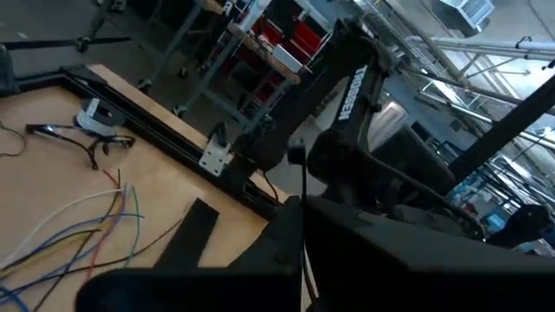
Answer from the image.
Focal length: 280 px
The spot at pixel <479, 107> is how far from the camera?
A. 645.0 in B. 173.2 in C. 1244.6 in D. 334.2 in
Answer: B
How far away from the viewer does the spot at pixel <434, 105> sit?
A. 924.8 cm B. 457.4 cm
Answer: B
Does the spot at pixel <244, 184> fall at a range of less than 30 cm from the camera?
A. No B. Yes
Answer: A
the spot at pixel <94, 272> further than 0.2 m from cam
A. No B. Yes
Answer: B
